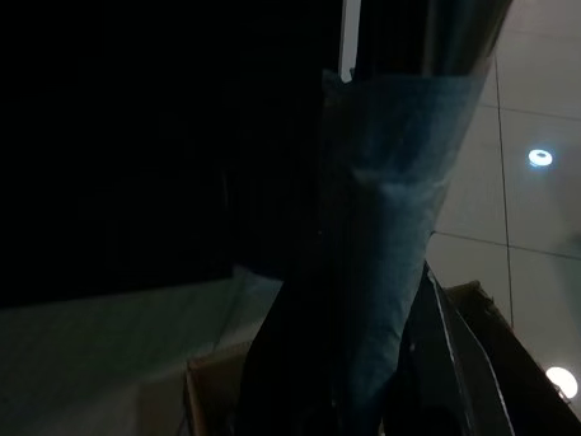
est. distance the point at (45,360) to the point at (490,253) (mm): 862
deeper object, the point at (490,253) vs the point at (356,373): point at (490,253)
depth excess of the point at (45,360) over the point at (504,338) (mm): 168
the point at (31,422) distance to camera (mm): 829
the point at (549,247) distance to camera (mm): 1057
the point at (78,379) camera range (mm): 865
